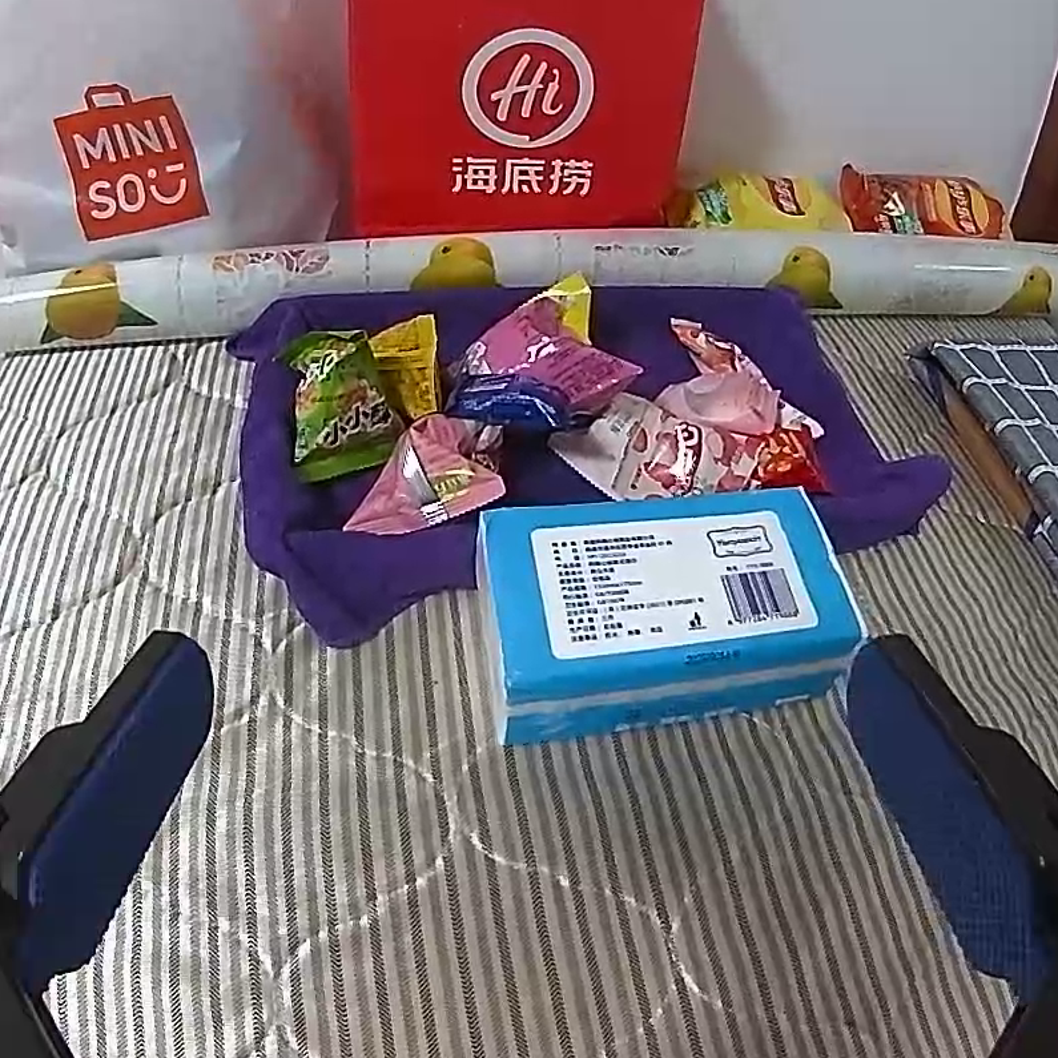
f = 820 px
- How wide should I open the fingers to get around the blue tissue box at pixel column 651, row 608? Give it in centimetres.
- around 9.7 centimetres
- Is the white plastic bag at pixel column 112, row 1 nearer to the camera than the striped mattress at pixel column 399, row 969, or the other way round?
- the striped mattress
- Give me the direct distance from the striped mattress at pixel column 399, row 969 to the purple cloth at pixel column 348, row 584. Give it in centimetres.
- around 17.2 centimetres
